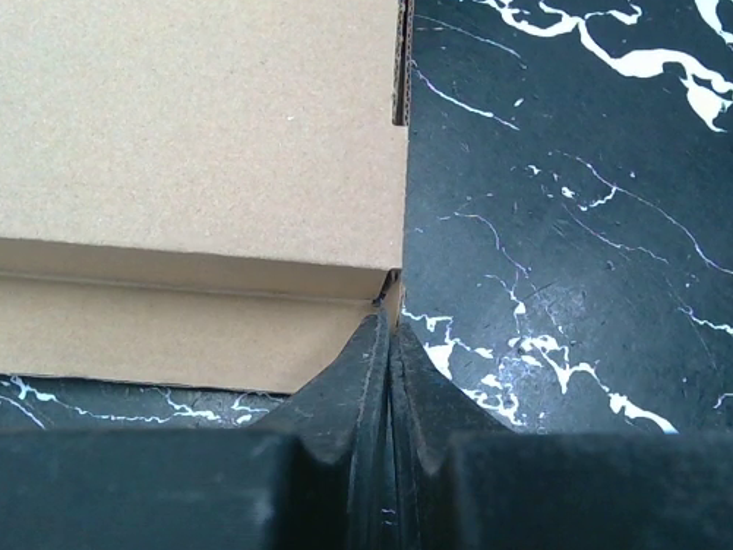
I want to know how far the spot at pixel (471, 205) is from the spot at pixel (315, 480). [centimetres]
15.2

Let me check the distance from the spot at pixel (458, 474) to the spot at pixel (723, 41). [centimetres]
24.5

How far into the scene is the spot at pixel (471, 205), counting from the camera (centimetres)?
18.5

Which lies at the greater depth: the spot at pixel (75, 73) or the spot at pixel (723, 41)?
spot at pixel (723, 41)

